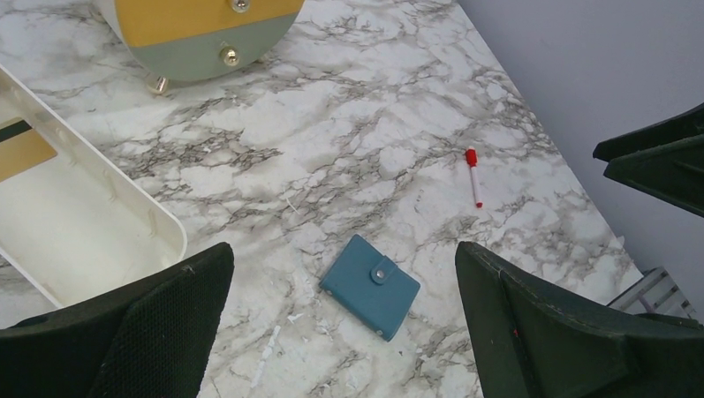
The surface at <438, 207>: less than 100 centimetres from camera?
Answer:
Yes
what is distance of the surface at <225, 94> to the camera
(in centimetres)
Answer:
51.0 centimetres
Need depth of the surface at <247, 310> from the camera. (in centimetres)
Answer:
39.7 centimetres
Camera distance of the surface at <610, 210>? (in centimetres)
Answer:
72.4 centimetres
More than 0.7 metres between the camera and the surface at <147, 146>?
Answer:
No
